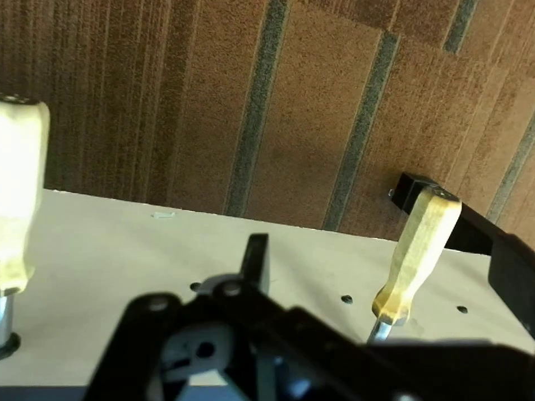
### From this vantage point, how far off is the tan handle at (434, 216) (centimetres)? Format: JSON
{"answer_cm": 32.3}

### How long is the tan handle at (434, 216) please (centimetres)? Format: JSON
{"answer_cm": 12.5}

